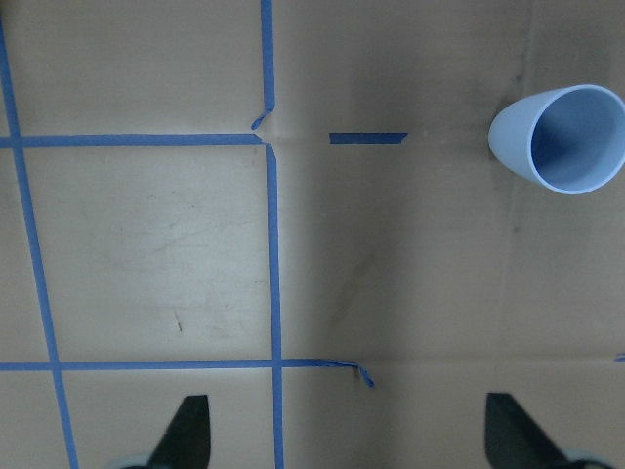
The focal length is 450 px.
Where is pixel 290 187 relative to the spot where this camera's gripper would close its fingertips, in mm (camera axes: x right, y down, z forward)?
(-37, -104, 281)

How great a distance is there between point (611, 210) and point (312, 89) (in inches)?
12.71

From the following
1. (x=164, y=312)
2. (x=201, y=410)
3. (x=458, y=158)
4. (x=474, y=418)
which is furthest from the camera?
(x=474, y=418)

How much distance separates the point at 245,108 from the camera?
0.422m

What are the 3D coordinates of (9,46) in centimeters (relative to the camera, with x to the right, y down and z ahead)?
(-27.6, -16.9, 40.3)

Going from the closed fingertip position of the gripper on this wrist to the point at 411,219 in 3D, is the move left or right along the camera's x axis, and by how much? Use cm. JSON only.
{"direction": "right", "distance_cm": 8.3}

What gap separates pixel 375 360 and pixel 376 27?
0.335 metres

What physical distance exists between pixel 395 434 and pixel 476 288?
0.638 ft

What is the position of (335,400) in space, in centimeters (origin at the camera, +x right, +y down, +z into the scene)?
(2.1, 18.6, 50.6)

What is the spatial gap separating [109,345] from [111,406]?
0.077 m

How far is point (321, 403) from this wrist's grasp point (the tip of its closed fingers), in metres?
0.371

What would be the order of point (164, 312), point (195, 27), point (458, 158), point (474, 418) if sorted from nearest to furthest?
point (195, 27), point (458, 158), point (164, 312), point (474, 418)

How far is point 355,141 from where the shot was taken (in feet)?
1.415

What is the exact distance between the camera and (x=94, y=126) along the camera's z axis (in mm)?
424

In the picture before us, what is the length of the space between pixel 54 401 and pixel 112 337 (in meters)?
0.108

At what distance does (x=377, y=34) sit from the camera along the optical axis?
0.406 meters

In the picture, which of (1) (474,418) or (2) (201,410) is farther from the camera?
(1) (474,418)

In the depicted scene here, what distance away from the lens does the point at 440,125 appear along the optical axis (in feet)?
1.406

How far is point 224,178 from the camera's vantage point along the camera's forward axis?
0.438 metres

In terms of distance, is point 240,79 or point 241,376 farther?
point 241,376

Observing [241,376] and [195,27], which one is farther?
[241,376]

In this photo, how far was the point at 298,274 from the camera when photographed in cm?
46.6

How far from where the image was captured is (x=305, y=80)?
416 millimetres

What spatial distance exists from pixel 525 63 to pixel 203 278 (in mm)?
374

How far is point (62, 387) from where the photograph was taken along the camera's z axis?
0.497 metres

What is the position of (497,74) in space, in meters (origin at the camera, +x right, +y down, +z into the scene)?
(0.167, -0.147, 0.417)

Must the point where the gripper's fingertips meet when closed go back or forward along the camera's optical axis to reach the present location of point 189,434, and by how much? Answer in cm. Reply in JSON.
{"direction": "back", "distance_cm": 3.7}
